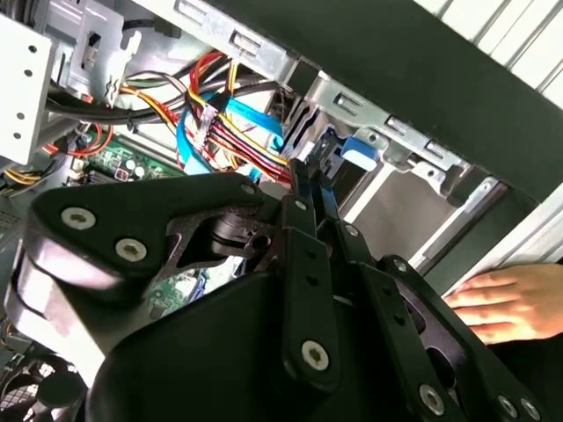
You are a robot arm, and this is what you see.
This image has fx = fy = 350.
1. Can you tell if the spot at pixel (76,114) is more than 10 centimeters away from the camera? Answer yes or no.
Yes
